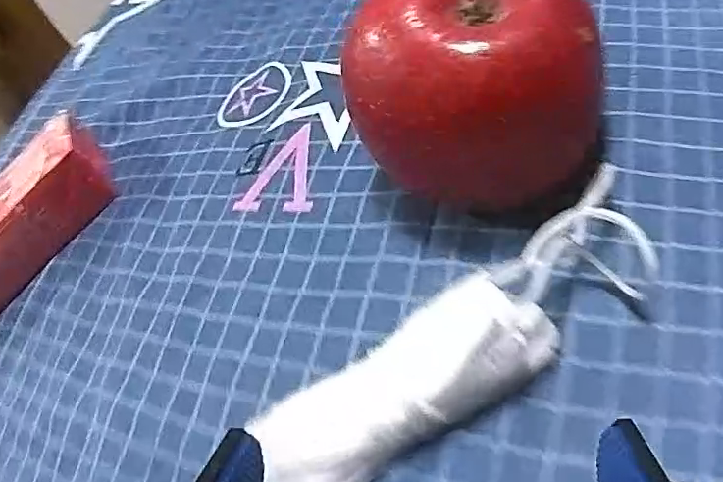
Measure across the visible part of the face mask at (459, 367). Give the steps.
Actual size ≈ 3.0 cm
Edges: (418, 310), (488, 406)
Size in the image = √((488 − 418)² + (406 − 310)²) = 119 px
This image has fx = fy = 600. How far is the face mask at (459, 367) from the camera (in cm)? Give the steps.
Distance from the camera = focal length × actual size ÷ size in the image = 600 × 3.0 ÷ 119 = 15.1 cm
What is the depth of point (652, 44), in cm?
20.7
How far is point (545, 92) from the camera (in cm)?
14.8
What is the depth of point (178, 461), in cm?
17.6
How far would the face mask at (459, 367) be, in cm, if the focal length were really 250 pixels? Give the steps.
Distance from the camera = focal length × actual size ÷ size in the image = 250 × 3.0 ÷ 119 = 6.3 cm
